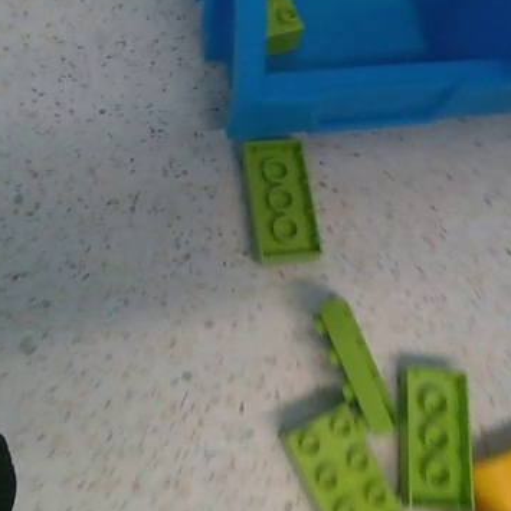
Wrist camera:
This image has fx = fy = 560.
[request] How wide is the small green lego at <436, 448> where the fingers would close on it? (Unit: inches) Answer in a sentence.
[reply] The physical width of the small green lego at <436, 448> comes out to 1.3 inches.
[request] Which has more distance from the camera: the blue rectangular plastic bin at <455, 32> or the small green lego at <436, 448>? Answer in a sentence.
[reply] Between the blue rectangular plastic bin at <455, 32> and the small green lego at <436, 448>, the one that lies farther from the camera is the blue rectangular plastic bin.
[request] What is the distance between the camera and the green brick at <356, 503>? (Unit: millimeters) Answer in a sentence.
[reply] In camera coordinates, the green brick at <356, 503> has a depth of 238 millimeters.
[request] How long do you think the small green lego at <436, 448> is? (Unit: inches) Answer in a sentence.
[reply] Based on the photo, the length of the small green lego at <436, 448> is estimated at 2.5 inches.
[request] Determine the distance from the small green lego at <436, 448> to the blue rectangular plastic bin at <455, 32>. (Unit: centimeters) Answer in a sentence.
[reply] The small green lego at <436, 448> and the blue rectangular plastic bin at <455, 32> are 22.4 centimeters apart.
